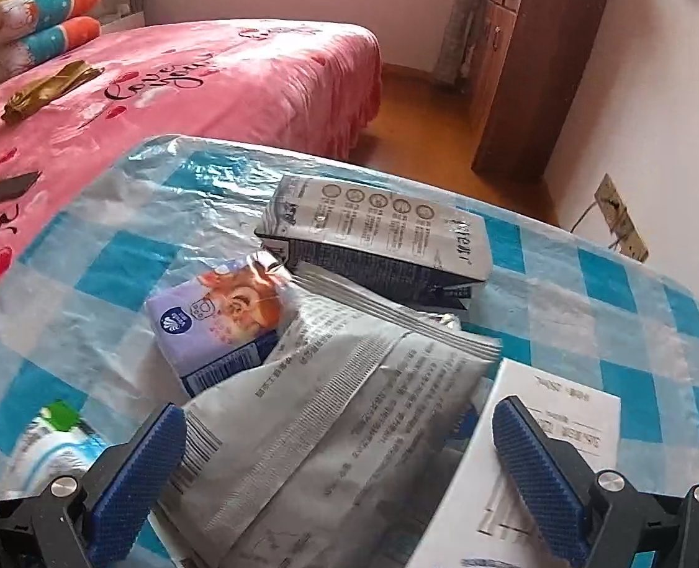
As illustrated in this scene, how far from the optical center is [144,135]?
20.46 inches

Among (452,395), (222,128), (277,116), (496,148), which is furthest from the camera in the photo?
(496,148)

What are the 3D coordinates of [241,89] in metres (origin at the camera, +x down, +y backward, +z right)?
(-0.371, -0.640, -0.203)

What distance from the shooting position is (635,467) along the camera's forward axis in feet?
0.531

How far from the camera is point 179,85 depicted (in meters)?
0.673

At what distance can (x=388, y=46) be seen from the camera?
2.114 metres

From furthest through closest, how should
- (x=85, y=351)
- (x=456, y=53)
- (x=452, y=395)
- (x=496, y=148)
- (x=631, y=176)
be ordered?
(x=456, y=53), (x=496, y=148), (x=631, y=176), (x=85, y=351), (x=452, y=395)

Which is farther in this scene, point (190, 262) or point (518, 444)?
point (190, 262)

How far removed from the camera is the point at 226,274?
0.185m

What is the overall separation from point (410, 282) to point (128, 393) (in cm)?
15.8

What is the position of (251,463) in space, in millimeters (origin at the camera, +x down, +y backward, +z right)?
(56, -107, -31)

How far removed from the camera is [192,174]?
0.281m

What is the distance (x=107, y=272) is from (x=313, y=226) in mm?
135

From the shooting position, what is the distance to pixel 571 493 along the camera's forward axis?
0.064 m

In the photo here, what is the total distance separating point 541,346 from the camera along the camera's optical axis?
21.4 cm

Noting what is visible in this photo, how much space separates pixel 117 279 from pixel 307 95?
71.0 cm

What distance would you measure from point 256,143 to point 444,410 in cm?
57.0

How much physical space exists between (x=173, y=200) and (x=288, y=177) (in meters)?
0.095

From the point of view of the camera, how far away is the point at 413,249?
0.676 ft

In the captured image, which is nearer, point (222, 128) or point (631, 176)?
point (222, 128)

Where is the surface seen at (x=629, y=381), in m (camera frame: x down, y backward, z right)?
(0.064, -0.202, 0.190)

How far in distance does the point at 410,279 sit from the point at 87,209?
0.243 metres

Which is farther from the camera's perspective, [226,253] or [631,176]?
[631,176]
